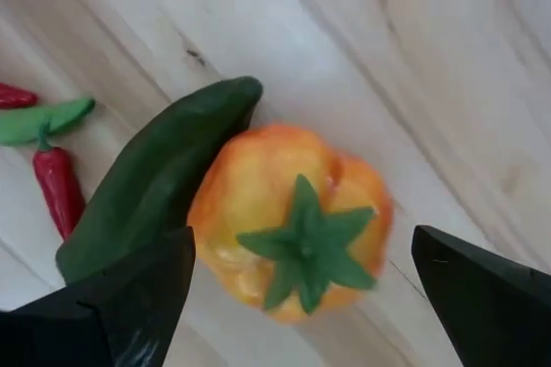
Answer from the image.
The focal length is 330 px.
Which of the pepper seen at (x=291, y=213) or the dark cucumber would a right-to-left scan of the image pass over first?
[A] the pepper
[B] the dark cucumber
A
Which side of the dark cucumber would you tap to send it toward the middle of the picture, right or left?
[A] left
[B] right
A
